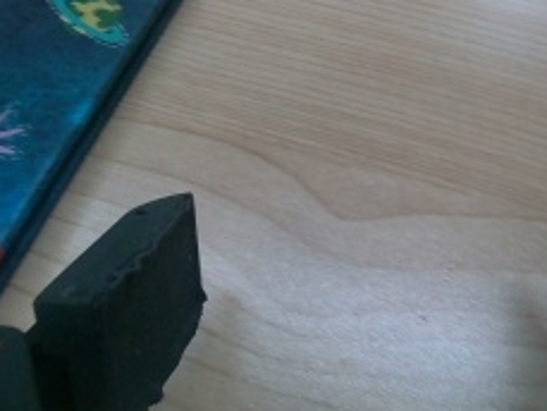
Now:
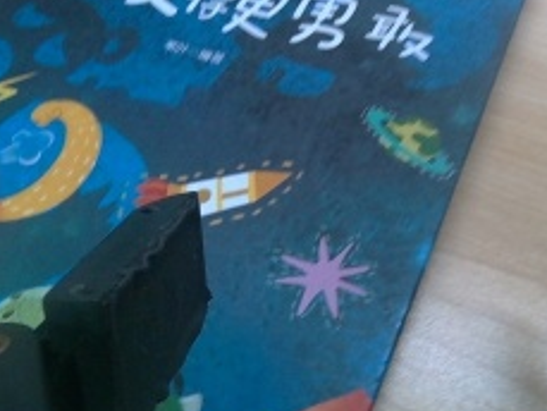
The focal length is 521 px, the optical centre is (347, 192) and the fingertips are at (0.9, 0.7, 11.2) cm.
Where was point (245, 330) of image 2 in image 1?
out of view
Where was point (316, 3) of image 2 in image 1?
out of view
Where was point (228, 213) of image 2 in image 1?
out of view
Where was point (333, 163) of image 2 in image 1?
[6, 41]
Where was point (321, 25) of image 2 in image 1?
out of view
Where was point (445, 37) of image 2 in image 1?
out of view
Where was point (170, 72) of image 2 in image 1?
out of view
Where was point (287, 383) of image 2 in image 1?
out of view
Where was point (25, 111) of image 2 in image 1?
out of view
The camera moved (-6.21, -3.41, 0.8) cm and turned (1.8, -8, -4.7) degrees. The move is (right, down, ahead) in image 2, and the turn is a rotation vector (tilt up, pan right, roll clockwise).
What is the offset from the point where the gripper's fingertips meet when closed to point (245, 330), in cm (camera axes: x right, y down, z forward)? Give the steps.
Same point in image 1: out of view, so can't triangulate
Estimated depth ~ 12.6 cm
Right of the camera = (x - centre x) * depth / focal length = (245 - 347) * 12.6 / 521 = -2.5 cm
Down from the camera = (y - centre y) * depth / focal length = (330 - 192) * 12.6 / 521 = 3.3 cm
Offset = (right, down, depth) - fingertips = (-2.5, 3.3, 12.6) - (0.9, 0.7, 11.2) = (-3.4, 2.6, 1.4) cm
Would the fingertips close on that exact spot? no
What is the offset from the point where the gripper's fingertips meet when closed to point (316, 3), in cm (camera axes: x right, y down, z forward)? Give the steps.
Same point in image 1: out of view, so can't triangulate
Estimated depth ~ 18.8 cm
Right of the camera = (x - centre x) * depth / focal length = (316 - 347) * 18.8 / 521 = -1.1 cm
Down from the camera = (y - centre y) * depth / focal length = (3 - 192) * 18.8 / 521 = -6.8 cm
Offset = (right, down, depth) - fingertips = (-1.1, -6.8, 18.8) - (0.9, 0.7, 11.2) = (-2.0, -7.5, 7.6) cm
Would the fingertips close on that exact spot? no
